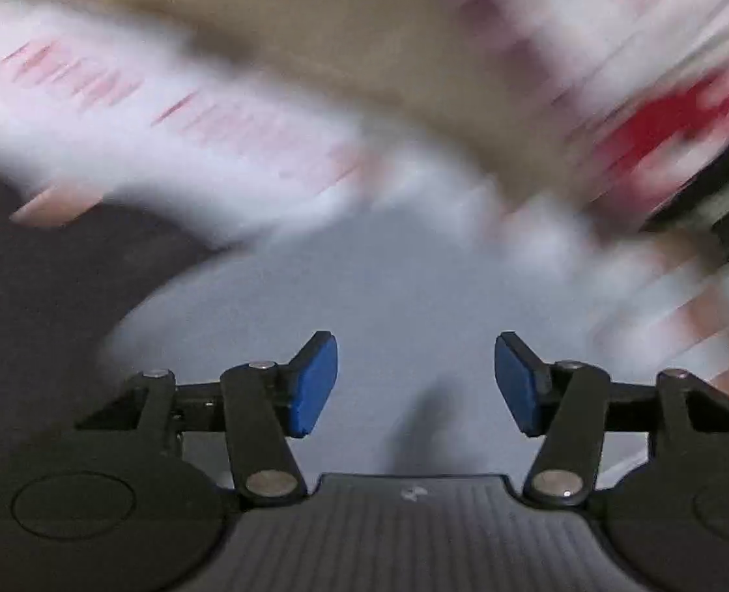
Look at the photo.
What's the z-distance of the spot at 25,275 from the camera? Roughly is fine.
That's 22 centimetres.
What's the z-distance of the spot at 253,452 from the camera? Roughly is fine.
That's 7 centimetres.
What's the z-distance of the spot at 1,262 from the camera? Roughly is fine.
That's 21 centimetres.
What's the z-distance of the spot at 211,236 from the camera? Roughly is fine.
That's 32 centimetres.
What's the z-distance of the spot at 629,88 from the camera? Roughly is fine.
That's 46 centimetres.
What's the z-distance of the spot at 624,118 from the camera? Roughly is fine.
That's 49 centimetres.
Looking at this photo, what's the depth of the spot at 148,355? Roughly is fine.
The depth is 26 centimetres.
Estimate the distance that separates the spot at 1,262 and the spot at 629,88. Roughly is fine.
Roughly 60 centimetres.
